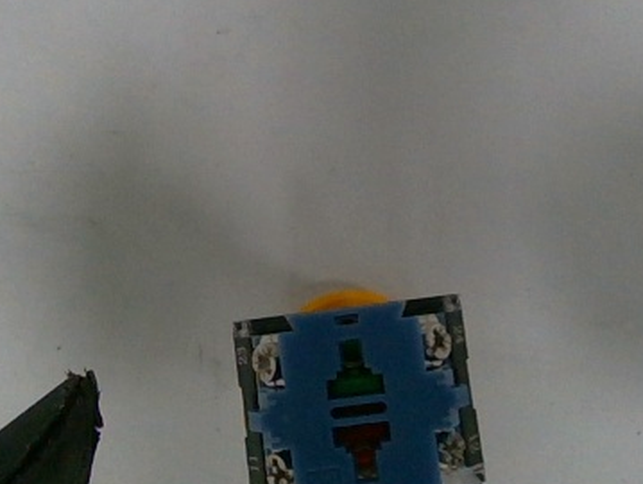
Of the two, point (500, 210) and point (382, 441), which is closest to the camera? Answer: point (382, 441)
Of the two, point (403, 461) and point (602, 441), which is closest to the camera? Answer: point (403, 461)
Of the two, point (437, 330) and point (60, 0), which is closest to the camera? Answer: point (437, 330)
